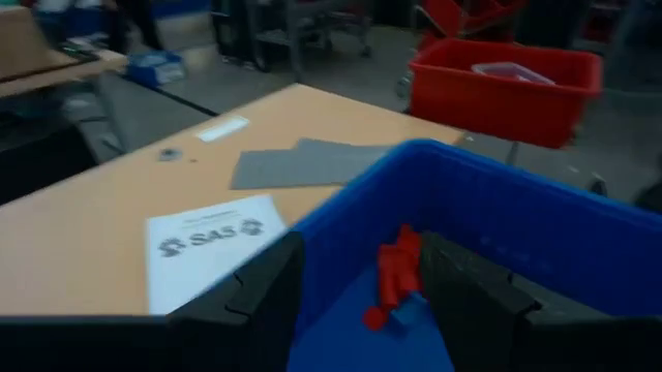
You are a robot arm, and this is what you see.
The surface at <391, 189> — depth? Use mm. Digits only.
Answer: 558
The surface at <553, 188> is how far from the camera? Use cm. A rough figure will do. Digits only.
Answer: 47
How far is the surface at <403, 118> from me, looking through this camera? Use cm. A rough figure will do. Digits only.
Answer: 113
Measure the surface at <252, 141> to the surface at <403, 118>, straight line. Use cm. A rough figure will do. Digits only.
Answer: 50
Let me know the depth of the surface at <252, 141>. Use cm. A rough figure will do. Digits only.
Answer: 104
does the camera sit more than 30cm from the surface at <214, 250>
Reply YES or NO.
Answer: YES
